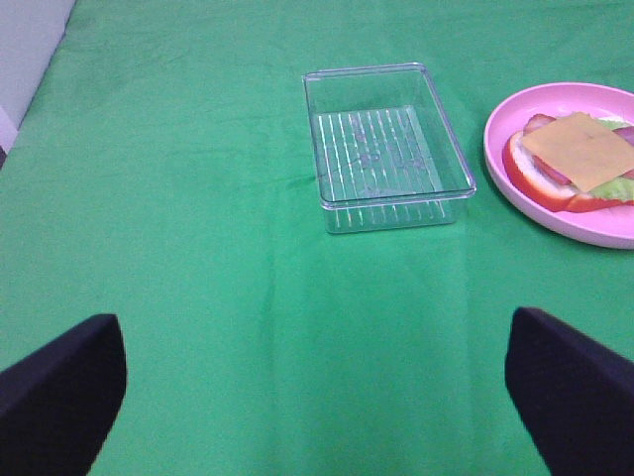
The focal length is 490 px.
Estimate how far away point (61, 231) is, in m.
0.456
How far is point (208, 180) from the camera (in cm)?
49.4
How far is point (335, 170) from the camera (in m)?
0.498
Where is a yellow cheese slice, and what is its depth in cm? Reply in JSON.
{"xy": [576, 144], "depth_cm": 47.2}
